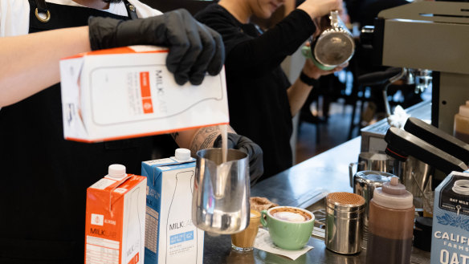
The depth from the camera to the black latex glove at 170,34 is 0.99 m.
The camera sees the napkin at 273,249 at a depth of 1.33 m.
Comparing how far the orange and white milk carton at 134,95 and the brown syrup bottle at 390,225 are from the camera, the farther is the brown syrup bottle.
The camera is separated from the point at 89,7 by 1.38 m.
